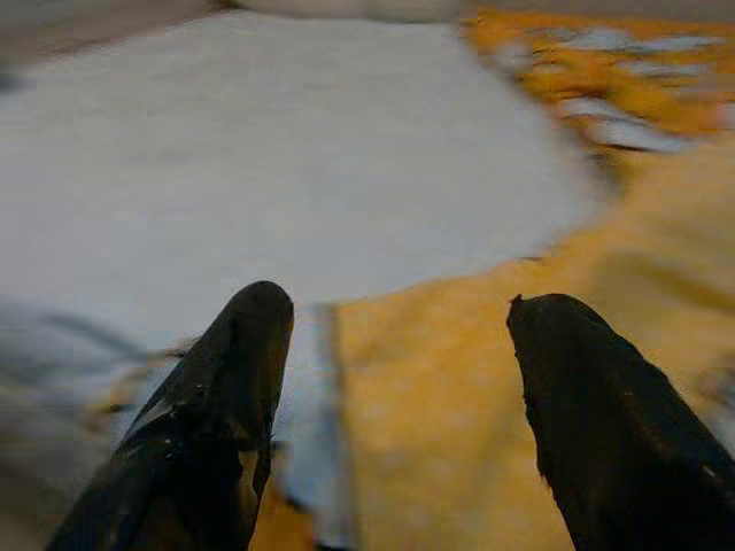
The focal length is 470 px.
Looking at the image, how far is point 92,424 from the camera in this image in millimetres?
320

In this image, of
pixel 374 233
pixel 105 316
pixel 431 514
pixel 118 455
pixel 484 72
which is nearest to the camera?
pixel 118 455

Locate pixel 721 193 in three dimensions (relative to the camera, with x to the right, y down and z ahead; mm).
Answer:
(250, -57, 323)

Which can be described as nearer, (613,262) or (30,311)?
(613,262)

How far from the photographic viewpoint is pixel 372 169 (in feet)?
1.83

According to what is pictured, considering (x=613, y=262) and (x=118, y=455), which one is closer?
(x=118, y=455)

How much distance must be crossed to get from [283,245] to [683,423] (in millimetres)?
390

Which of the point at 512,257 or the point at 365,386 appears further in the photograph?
the point at 512,257

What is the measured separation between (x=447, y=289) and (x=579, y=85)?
20.39 inches

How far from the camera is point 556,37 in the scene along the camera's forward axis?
1.05 m

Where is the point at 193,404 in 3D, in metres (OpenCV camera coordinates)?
(-0.023, 0.017, 0.063)

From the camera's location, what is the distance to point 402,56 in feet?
3.19

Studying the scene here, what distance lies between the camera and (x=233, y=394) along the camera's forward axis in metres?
0.07

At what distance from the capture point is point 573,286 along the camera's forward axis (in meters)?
0.27

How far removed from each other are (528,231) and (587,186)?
0.431 feet

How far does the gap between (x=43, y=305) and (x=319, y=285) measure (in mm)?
220

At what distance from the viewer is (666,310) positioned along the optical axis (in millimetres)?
284

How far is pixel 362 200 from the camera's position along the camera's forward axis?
497 mm

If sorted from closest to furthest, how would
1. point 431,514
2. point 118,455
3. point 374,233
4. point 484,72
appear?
point 118,455, point 431,514, point 374,233, point 484,72

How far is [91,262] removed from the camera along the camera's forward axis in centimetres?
40.7

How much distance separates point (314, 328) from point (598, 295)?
0.17 metres

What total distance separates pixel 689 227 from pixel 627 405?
1.009ft

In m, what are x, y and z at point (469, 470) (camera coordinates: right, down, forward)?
(0.051, 0.096, 0.228)
